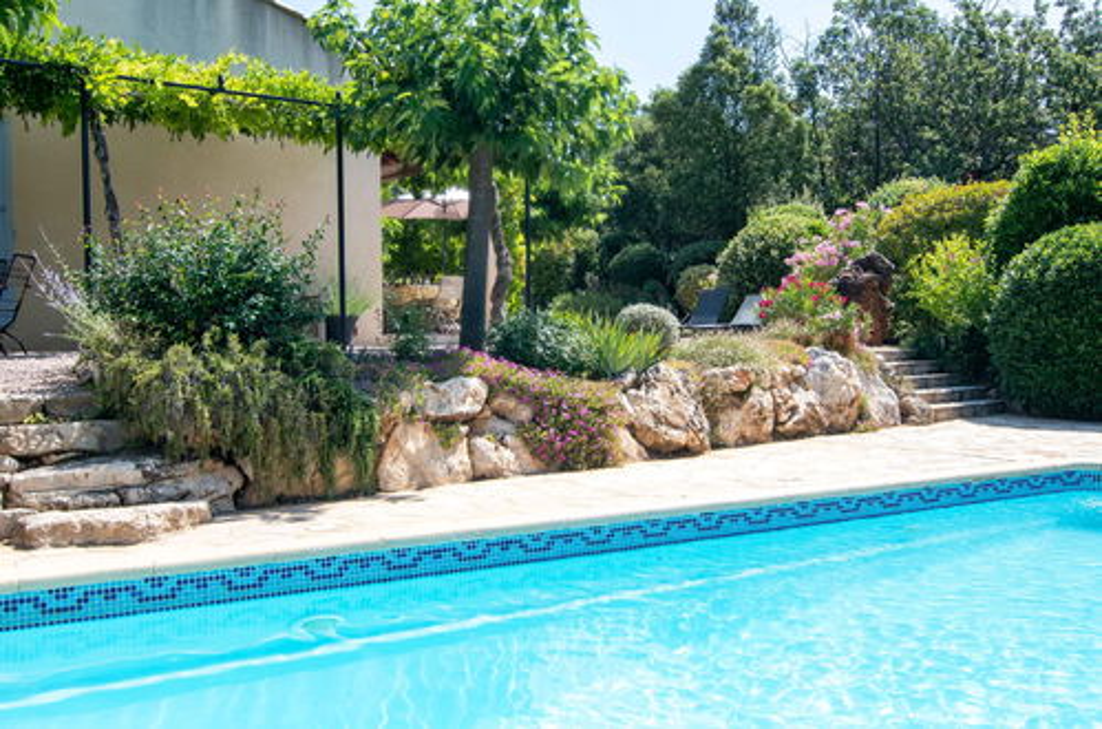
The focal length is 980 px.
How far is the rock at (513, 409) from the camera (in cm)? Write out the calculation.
Edges: (490, 399), (532, 418)
Actual size ≈ 36.9 cm
Apparent size = sqrt((532 - 490)^2 + (418 - 399)^2) = 46 px
Depth = focal length * actual size / apparent size = 980 * 36.9 / 46 = 786.1 cm
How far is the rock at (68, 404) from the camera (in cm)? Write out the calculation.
Edges: (43, 408), (97, 401)
Actual size ≈ 36.6 cm
Apparent size = sqrt((97 - 43)^2 + (408 - 401)^2) = 54 px
Depth = focal length * actual size / apparent size = 980 * 36.6 / 54 = 664.2 cm
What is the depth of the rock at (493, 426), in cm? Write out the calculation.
Edges: (470, 424), (517, 429)
Actual size ≈ 37.2 cm
Apparent size = sqrt((517 - 470)^2 + (429 - 424)^2) = 47 px
Depth = focal length * actual size / apparent size = 980 * 37.2 / 47 = 775.7 cm
